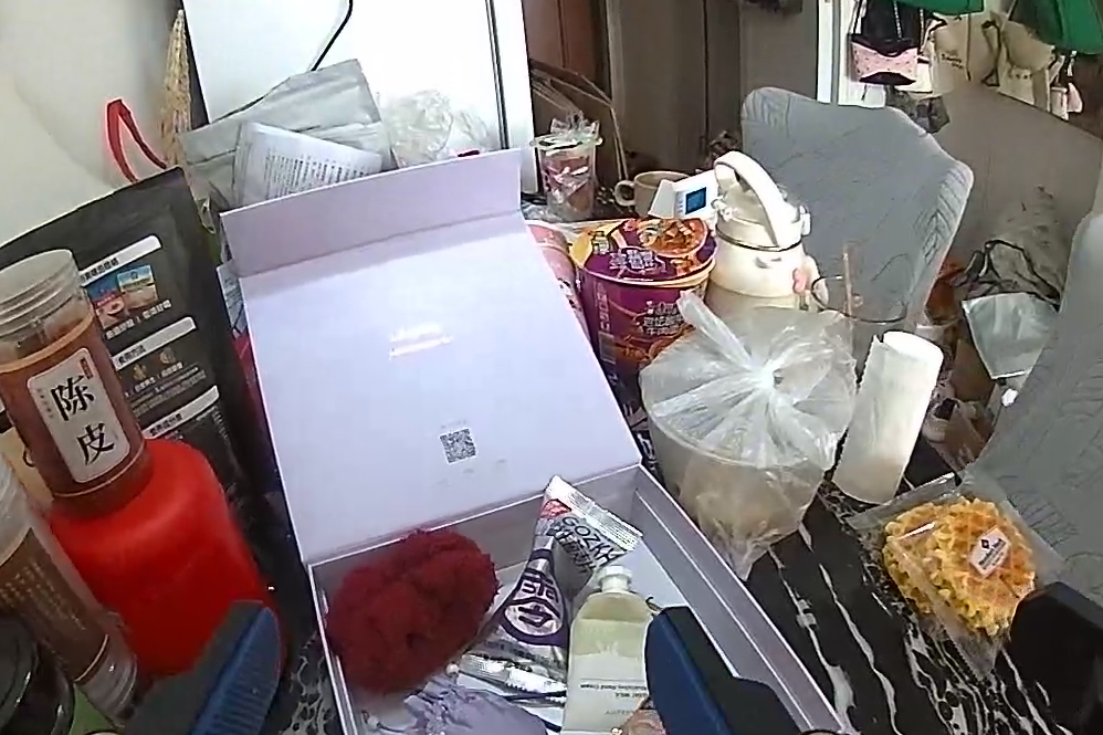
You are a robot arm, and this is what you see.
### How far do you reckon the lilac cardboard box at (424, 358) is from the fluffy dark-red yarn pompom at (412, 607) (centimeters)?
About 16.8 cm, straight-line.

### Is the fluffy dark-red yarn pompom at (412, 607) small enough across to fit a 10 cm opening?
yep

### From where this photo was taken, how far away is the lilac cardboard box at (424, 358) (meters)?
The lilac cardboard box at (424, 358) sits about 0.448 m away.

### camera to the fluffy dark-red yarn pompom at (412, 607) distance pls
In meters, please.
Approximately 0.362 m.

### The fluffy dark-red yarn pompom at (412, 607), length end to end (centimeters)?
Around 10.1 cm long.

